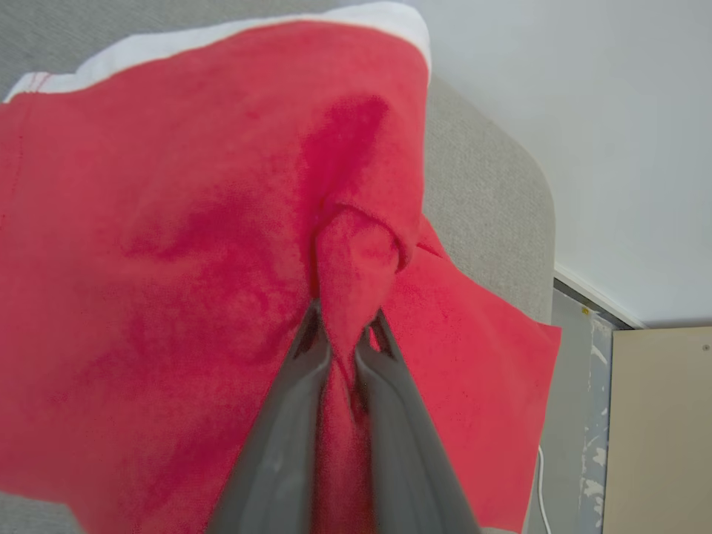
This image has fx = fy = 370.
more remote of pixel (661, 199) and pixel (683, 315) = Pixel (683, 315)
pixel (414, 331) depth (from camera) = 8.7 inches
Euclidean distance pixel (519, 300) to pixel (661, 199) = 16.1 inches
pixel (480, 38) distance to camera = 16.5 inches
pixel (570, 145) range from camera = 20.0 inches
